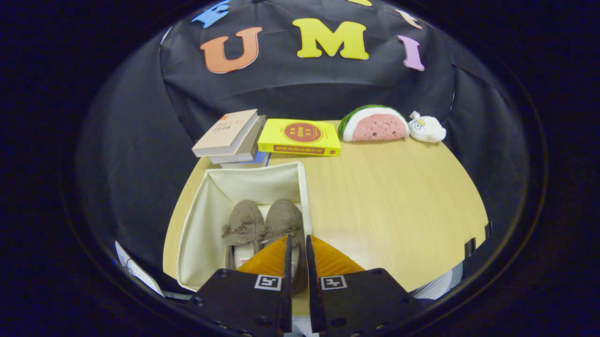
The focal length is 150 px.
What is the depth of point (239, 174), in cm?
26.0
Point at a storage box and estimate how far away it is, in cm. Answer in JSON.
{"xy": [267, 184], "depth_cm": 27.8}
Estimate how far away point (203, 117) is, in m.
0.708
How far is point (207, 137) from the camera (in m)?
0.446
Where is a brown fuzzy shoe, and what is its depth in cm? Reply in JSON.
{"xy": [246, 223], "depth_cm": 25.2}
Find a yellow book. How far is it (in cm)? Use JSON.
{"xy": [290, 136], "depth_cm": 48.8}
